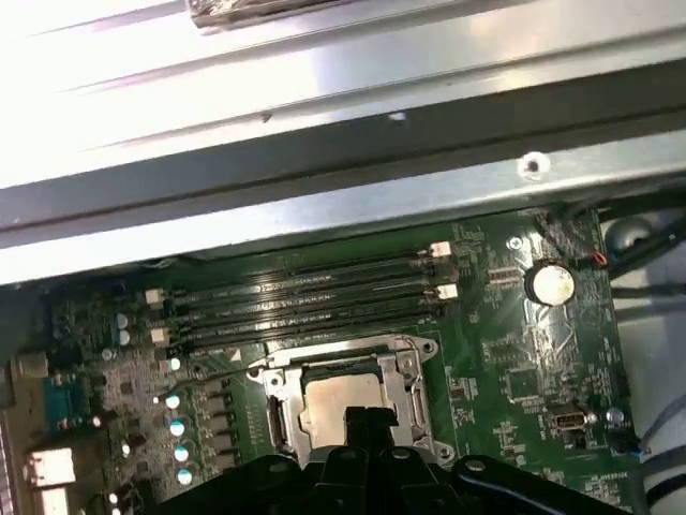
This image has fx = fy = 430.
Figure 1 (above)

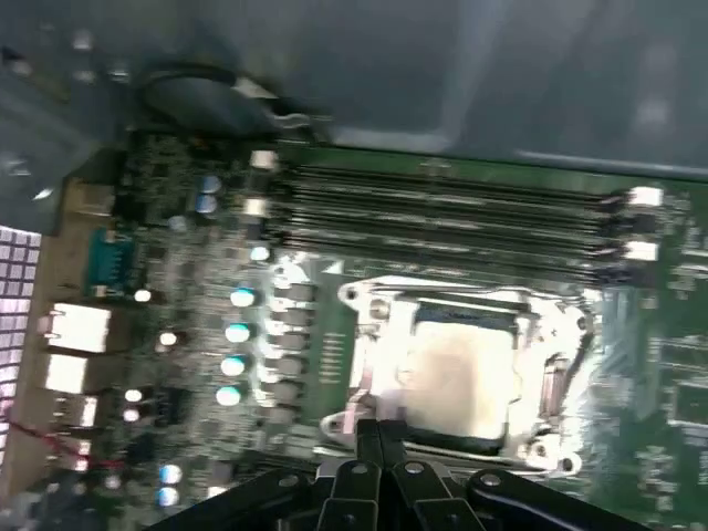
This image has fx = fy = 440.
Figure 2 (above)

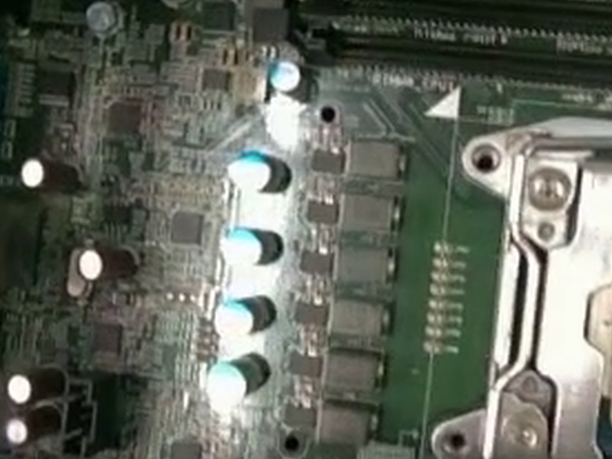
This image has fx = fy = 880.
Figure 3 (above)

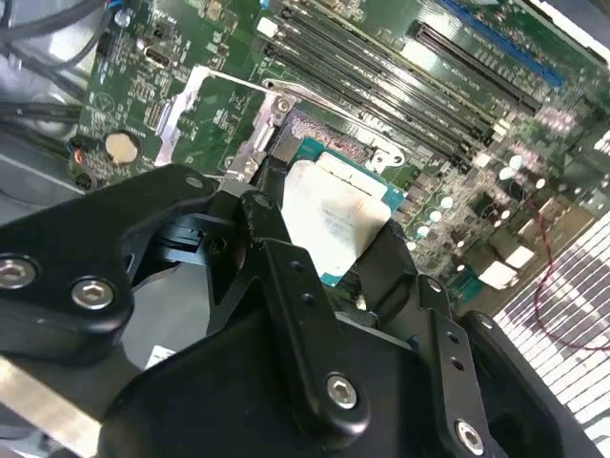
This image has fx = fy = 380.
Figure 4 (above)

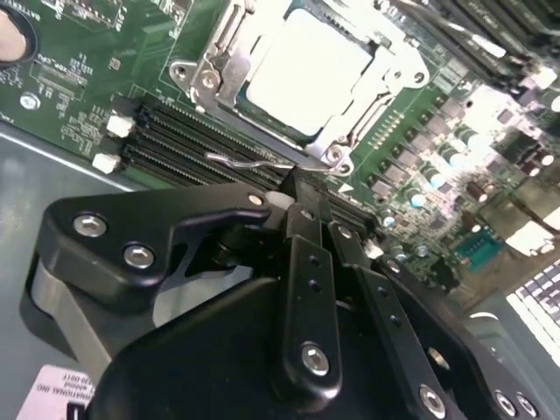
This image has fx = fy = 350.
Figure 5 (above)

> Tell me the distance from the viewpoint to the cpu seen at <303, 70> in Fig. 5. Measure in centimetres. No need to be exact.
around 15cm
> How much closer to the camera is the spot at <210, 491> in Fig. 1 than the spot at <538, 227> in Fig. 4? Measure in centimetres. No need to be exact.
16cm
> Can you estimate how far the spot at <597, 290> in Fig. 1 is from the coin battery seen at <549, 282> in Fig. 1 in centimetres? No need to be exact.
around 3cm
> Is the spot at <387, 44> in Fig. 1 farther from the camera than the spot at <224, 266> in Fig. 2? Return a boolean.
true
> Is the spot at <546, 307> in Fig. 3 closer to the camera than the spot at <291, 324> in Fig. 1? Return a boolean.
true
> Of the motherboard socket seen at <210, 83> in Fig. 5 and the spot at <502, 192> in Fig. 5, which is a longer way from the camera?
the spot at <502, 192> in Fig. 5
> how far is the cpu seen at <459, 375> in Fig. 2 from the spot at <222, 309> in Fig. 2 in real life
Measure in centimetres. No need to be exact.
around 10cm
